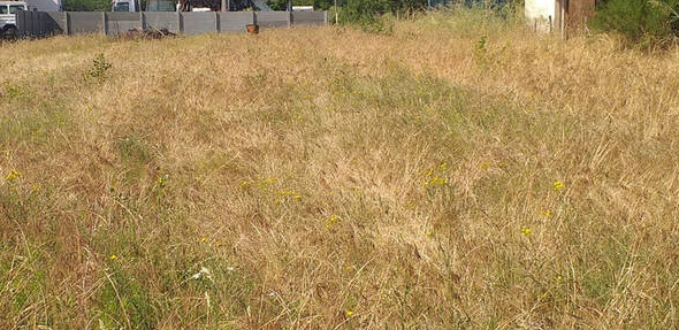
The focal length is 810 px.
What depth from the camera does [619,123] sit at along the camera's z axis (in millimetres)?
6318

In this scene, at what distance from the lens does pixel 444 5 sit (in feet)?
76.1

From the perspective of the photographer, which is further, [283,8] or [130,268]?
[283,8]

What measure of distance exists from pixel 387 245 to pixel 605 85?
16.8 ft

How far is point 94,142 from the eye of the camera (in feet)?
20.8

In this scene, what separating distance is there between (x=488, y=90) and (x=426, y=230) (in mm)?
4859

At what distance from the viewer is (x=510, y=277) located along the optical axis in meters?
3.25

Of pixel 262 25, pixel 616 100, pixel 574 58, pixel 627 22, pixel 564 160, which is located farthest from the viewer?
pixel 262 25

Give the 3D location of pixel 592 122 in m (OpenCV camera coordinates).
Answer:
(1.94, -0.32, 6.42)

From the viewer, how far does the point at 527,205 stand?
425cm

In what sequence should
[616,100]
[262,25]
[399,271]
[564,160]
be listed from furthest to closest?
1. [262,25]
2. [616,100]
3. [564,160]
4. [399,271]

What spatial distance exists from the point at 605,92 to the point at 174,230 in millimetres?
5037

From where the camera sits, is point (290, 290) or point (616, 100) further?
point (616, 100)

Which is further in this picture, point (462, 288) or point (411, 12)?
point (411, 12)

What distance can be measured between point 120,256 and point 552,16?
21.2 m

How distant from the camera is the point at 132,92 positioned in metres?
9.50

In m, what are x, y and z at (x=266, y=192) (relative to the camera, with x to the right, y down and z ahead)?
(-0.43, 0.16, 4.73)

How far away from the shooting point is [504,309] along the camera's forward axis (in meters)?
2.99

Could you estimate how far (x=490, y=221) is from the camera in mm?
4030

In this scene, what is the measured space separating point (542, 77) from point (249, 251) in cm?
591

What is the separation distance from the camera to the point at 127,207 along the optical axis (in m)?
4.42

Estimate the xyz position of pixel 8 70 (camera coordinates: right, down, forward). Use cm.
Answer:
(-553, -158, 1329)

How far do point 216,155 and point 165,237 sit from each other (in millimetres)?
1938
